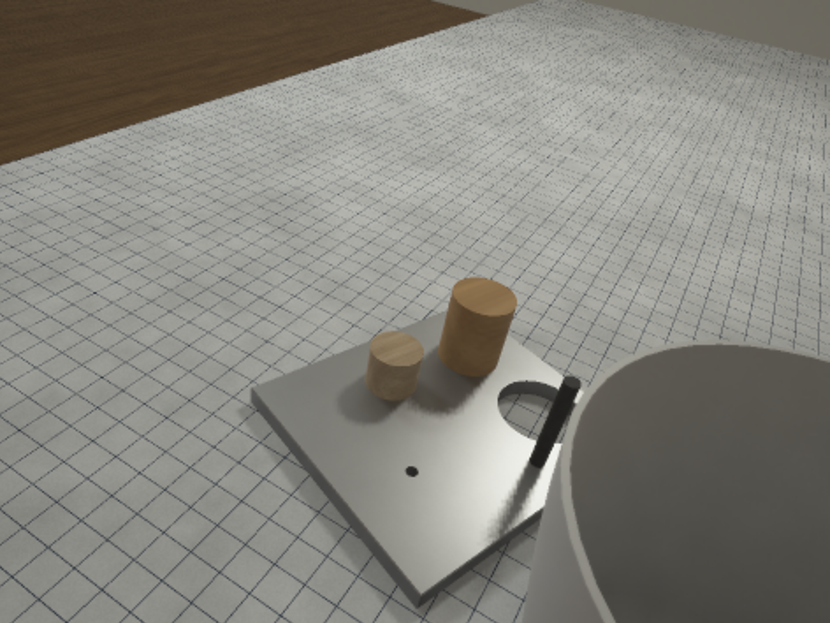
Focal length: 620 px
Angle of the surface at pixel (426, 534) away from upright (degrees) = 90
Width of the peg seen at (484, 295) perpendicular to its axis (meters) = 0.03
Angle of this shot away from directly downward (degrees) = 54
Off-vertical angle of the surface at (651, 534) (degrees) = 11
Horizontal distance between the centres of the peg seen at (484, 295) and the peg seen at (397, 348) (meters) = 0.05
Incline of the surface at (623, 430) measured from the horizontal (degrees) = 82
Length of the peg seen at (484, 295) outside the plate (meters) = 0.04
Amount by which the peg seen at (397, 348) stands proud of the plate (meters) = 0.02
